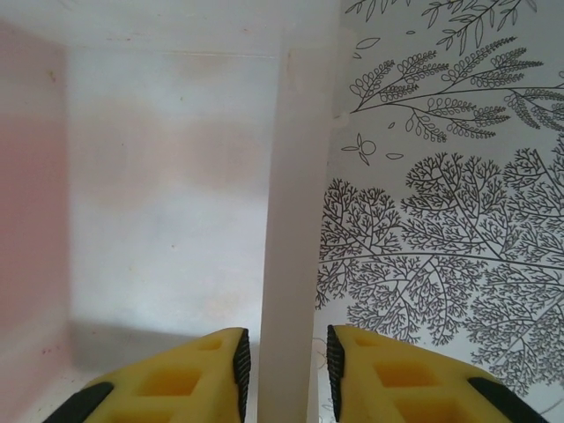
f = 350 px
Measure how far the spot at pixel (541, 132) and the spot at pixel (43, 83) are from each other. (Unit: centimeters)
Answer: About 19.3 cm
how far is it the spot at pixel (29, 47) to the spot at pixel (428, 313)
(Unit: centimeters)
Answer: About 18.8 cm
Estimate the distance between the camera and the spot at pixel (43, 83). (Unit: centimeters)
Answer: About 13.3 cm
